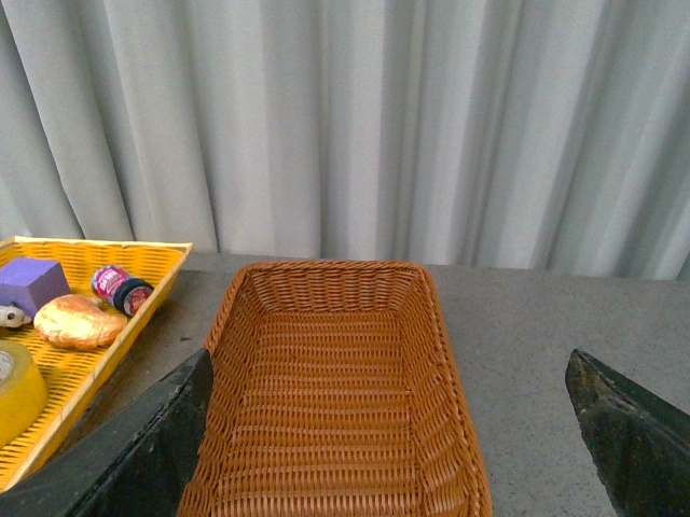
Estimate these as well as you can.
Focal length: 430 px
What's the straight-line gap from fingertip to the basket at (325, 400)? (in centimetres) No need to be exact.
About 35 centimetres straight-line.
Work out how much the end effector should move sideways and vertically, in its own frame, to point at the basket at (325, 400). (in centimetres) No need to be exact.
Move 3 centimetres to the left and 27 centimetres down.
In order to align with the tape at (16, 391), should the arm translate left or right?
For the tape at (16, 391), it's left.
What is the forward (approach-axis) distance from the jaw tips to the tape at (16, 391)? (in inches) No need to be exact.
8 inches ahead.
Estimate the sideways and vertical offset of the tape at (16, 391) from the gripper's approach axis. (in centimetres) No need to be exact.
The sideways and vertical offset from the gripper's axis to the tape at (16, 391) is 32 centimetres to the left and 23 centimetres down.
